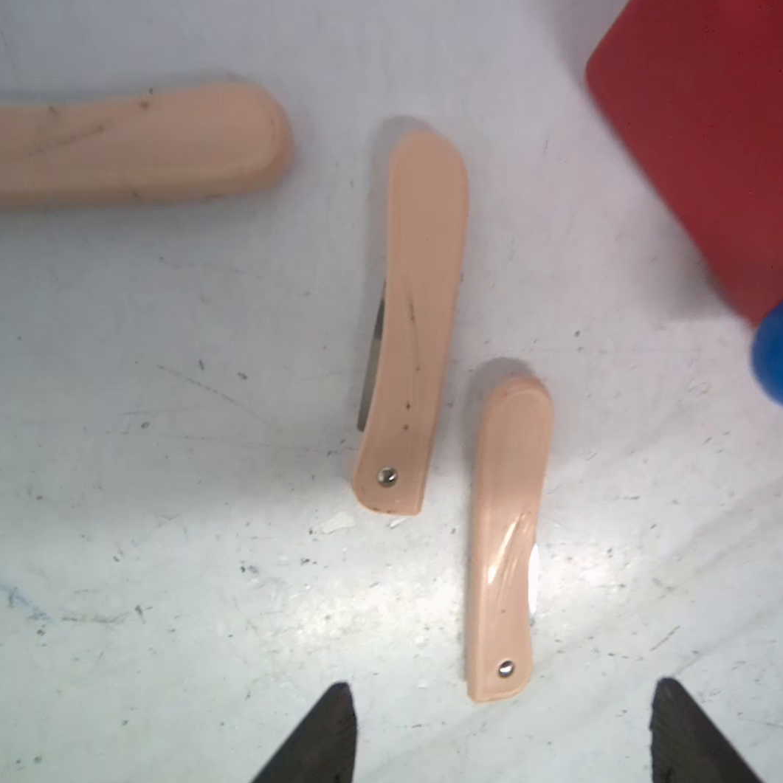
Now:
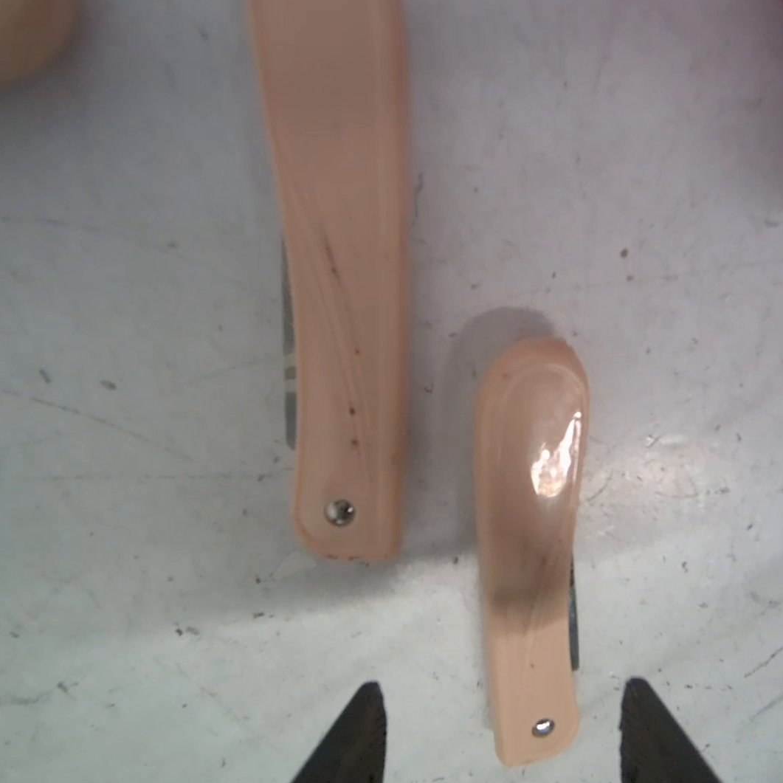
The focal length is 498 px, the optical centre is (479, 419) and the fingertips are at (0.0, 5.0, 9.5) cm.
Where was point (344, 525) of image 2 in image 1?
[388, 486]
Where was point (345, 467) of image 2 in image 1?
[396, 444]
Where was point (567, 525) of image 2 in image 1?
[535, 505]
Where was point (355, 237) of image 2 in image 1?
[427, 300]
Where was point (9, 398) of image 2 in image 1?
[172, 377]
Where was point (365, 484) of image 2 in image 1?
[408, 458]
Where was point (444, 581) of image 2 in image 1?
[443, 547]
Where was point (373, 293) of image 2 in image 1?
[432, 334]
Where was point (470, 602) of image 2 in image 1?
[459, 566]
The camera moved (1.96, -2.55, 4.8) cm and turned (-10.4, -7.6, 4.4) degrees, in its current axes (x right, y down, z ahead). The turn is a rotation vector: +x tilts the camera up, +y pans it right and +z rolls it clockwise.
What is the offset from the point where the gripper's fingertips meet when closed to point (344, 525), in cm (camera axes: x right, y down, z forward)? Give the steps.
Match in image 1: (388, 486)
Lens distortion: small
Without the rotation = (388, 486) rotated by (10.4, 7.6, -4.4) degrees = (457, 399)
Parallax in y = 399 - 525 = -126 px
Pixels from centre = 399 - 419 = -20 px
Depth = (focal length × move down - pixels from centre × move ahead) / parallax = (498 × (-2.55) - (-20) × 4.8) / (-126) = (-1269.9 - (-96)) / (-126) = -1173.9 / (-126) = 9.3 cm
Right of the camera = (x - centre x) × depth / focal length = (344 - 479) × 9.3 / 498 = -2.5 cm
Down from the camera = (y - centre y) × depth / focal length = (525 - 419) × 9.3 / 498 = 2.0 cm
Offset = (right, down, depth) - fingertips = (-2.5, 2.0, 9.3) - (0.0, 5.0, 9.5) = (-2.5, -3.0, -0.2) cm
Would closing now pinch that exact spot? no
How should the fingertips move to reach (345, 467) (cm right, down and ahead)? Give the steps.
Match in image 1: (396, 444)
Lens distortion: small
Without the rotation = (396, 444) rotated by (10.4, 7.6, -4.4) degrees = (461, 357)
Parallax in x = 461 - 345 = 116 px
Pixels from centre = 461 - 479 = -18 px
Depth = (focal length × move right - pixels from centre × move ahead) / parallax = (498 × 1.96 - (-18) × 4.8) / 116 = (976.08 - (-86.4)) / 116 = 1062.48 / 116 = 9.2 cm
Right of the camera = (x - centre x) × depth / focal length = (345 - 479) × 9.2 / 498 = -2.5 cm
Down from the camera = (y - centre y) × depth / focal length = (467 - 419) × 9.2 / 498 = 0.9 cm
Offset = (right, down, depth) - fingertips = (-2.5, 0.9, 9.2) - (0.0, 5.0, 9.5) = (-2.5, -4.1, -0.3) cm
Would closing now pinch that exact spot? no
